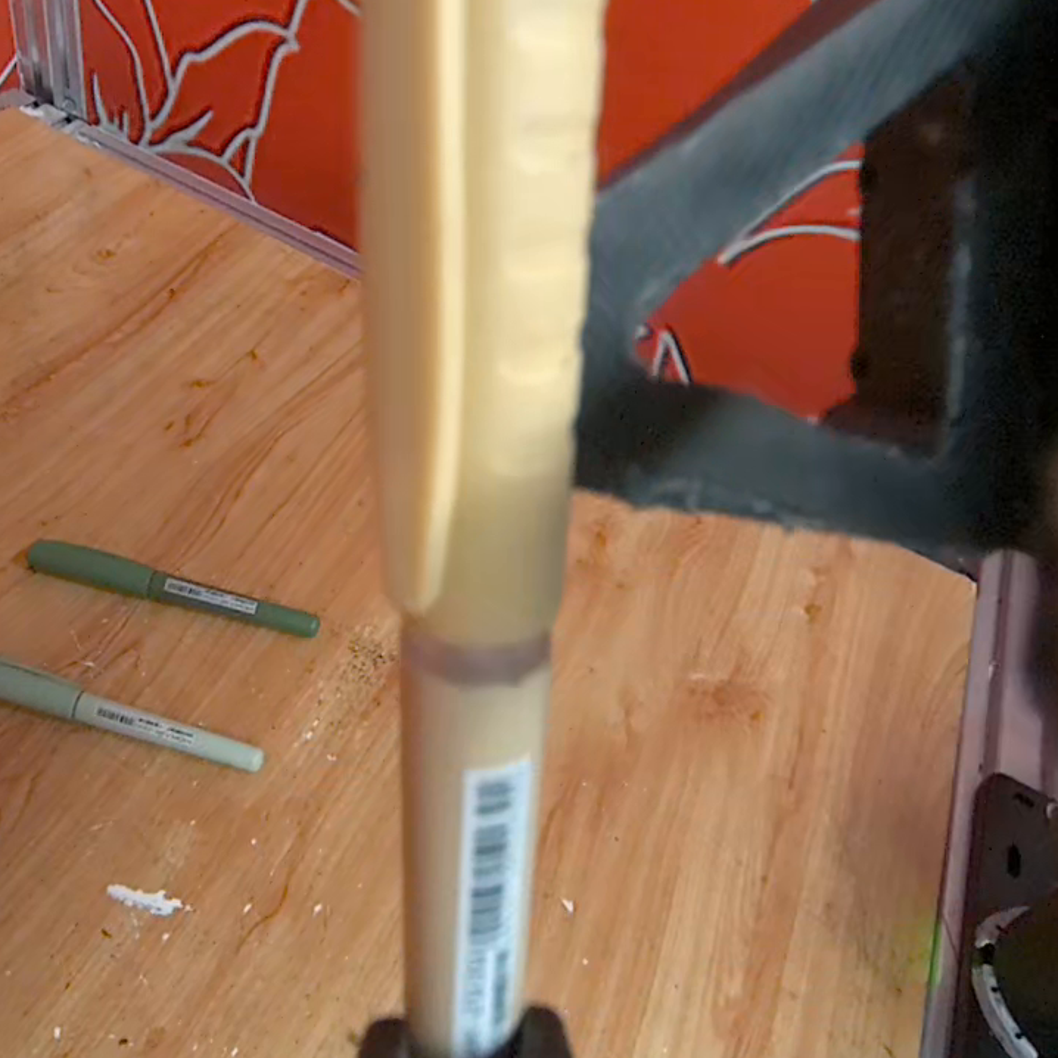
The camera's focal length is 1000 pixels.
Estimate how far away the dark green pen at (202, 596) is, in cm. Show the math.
True span: about 14.0 cm
Edges: (28, 550), (319, 627)
Span in the image = sqrt((319 - 28)^2 + (627 - 550)^2) = 301 px
Distance from the camera = focal length * true span / span in the image = 1000 * 14.0 / 301 = 46.5 cm
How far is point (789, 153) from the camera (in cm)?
8.9
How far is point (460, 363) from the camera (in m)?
0.061
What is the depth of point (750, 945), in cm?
41.2
